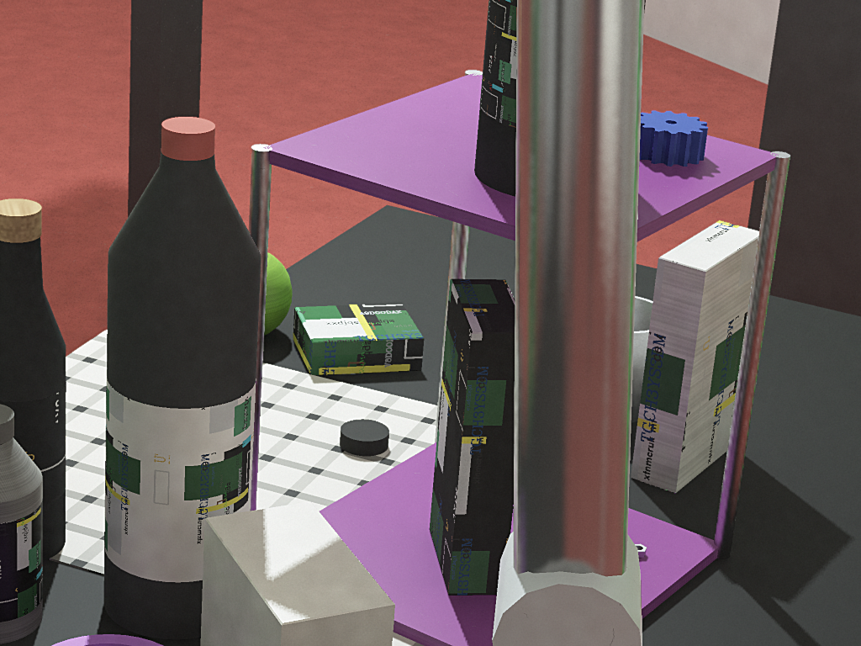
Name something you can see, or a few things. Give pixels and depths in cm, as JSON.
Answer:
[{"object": "bottle", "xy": [176, 384], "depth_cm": 117.9}, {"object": "box", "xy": [357, 339], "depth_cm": 160.5}]

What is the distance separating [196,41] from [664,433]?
4.884 feet

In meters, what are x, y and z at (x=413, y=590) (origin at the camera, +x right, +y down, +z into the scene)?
(-0.011, 0.168, 1.303)

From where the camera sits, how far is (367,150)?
4.031ft

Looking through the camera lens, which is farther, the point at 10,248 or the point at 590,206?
the point at 10,248

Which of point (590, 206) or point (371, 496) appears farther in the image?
point (371, 496)

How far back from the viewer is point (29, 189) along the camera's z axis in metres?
3.939

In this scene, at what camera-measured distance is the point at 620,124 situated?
2.857ft

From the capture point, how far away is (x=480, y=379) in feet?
4.071

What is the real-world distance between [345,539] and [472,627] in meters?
0.128

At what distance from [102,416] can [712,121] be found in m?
3.306

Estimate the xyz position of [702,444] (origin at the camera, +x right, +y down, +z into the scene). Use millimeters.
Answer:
(196, 88, 1489)

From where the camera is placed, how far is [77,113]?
14.357 feet

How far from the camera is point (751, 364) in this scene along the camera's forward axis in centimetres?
132.9

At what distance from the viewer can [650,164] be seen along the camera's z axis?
1.243m

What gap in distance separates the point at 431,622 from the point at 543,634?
0.326 meters

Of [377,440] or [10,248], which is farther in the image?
[377,440]

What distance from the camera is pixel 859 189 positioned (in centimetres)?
345.6
